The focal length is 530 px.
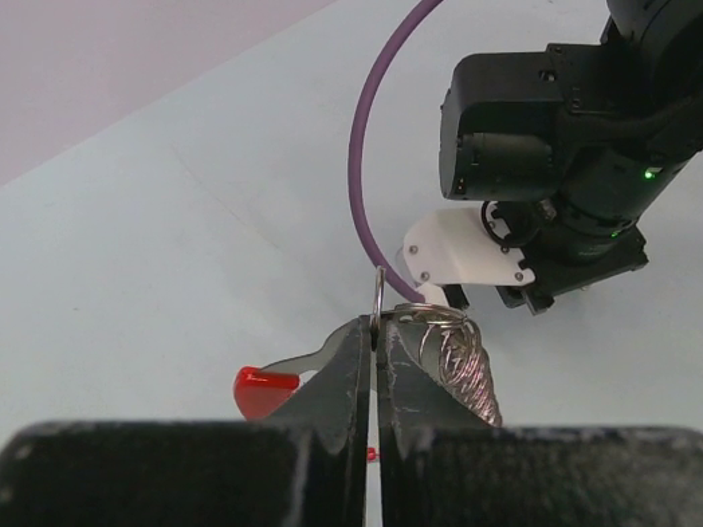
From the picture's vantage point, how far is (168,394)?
0.430 metres

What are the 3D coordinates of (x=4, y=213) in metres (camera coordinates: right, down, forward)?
(-0.375, -0.054, 0.585)

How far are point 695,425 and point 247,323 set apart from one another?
0.352m

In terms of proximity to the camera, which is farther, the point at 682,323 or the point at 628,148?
the point at 682,323

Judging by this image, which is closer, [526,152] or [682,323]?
[526,152]

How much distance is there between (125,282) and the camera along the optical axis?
50.3 cm

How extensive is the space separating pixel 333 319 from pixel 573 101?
27.7 centimetres

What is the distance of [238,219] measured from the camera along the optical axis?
0.528m

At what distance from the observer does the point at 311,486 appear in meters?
0.042

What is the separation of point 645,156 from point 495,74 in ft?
0.256

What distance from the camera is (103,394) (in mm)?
439

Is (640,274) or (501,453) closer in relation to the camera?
(501,453)

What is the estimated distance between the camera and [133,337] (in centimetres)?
46.7

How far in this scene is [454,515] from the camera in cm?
3.1

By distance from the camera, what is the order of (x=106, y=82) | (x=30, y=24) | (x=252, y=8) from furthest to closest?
1. (x=252, y=8)
2. (x=106, y=82)
3. (x=30, y=24)

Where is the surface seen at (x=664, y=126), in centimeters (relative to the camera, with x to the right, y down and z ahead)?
(12.8, -5.6, 20.7)

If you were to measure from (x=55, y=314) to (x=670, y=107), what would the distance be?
507 mm

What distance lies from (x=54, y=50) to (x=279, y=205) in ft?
1.003

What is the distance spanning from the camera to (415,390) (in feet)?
0.306

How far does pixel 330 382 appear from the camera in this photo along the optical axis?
98mm

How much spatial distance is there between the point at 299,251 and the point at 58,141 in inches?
14.09

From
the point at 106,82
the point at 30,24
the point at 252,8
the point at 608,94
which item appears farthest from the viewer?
the point at 252,8

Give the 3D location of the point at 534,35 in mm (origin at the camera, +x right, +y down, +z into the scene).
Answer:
(221, -276, 621)
